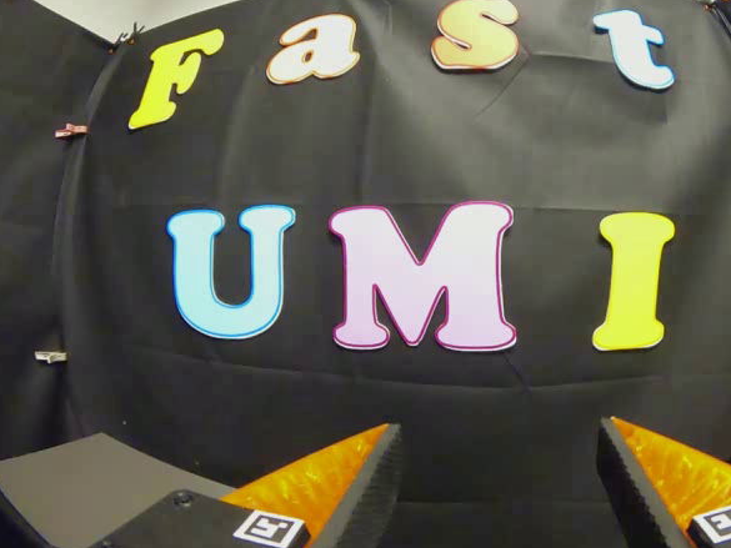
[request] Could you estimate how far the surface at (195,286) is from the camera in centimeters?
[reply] The z-distance from the camera to the surface at (195,286) is 88.2 cm.
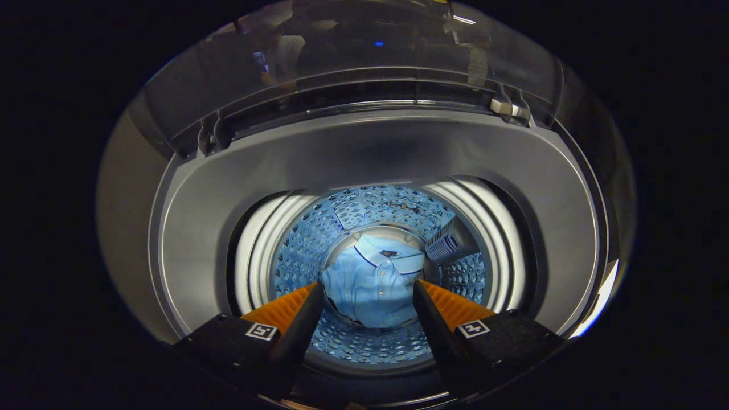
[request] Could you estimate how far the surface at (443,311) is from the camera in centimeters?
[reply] The z-distance from the camera to the surface at (443,311) is 9.6 cm.
